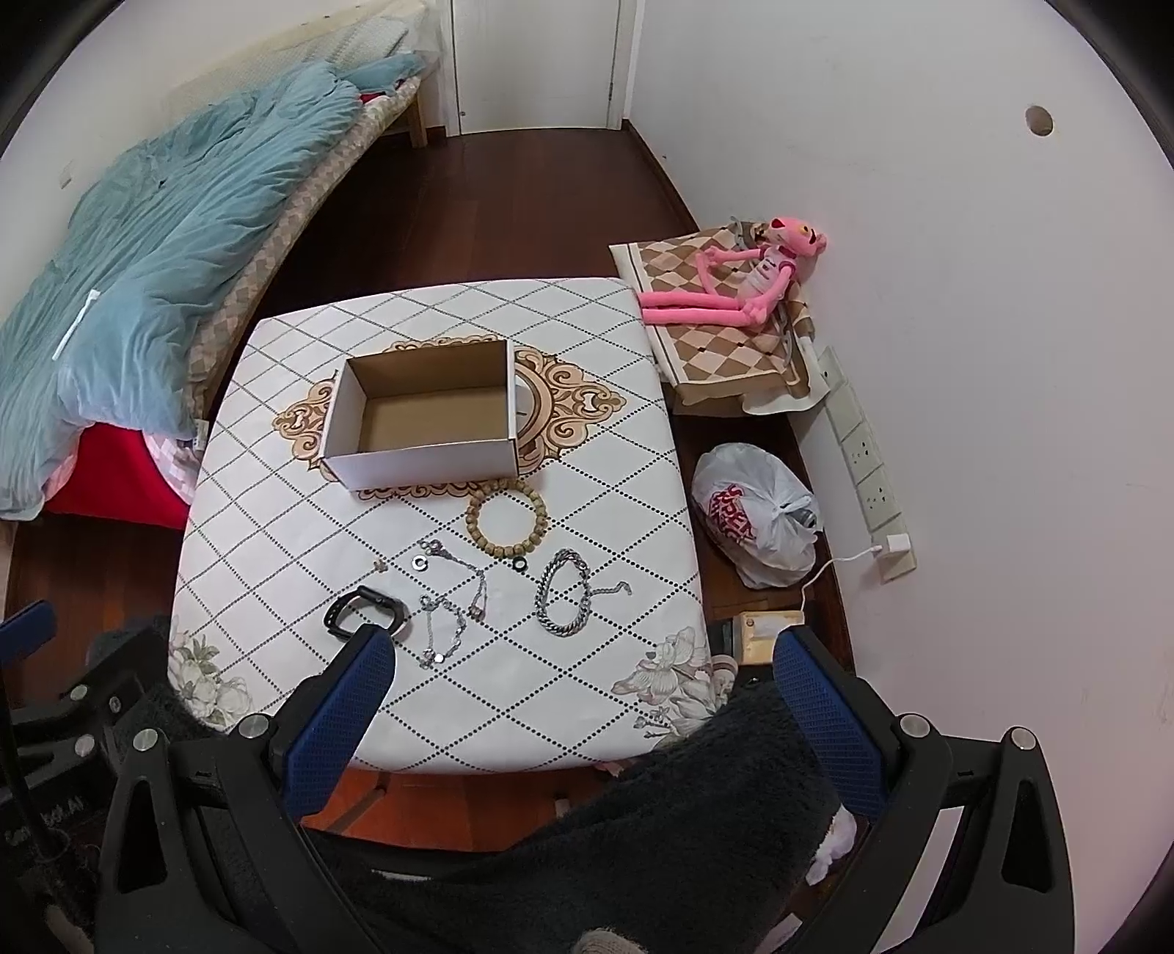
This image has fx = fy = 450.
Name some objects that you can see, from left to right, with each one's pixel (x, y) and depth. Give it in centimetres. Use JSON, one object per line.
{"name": "black fitness band", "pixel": [398, 610], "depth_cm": 36.7}
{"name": "white cardboard box", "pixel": [445, 414], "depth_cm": 46.2}
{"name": "wooden bead bracelet", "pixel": [489, 489], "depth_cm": 42.4}
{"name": "white plastic bag", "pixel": [750, 504], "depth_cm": 72.6}
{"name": "brown checkered cloth", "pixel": [774, 369], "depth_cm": 80.5}
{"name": "pink plush toy", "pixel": [784, 241], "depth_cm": 70.6}
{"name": "white power strip", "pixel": [881, 511], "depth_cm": 64.6}
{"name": "white charger", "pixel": [896, 545], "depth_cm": 56.6}

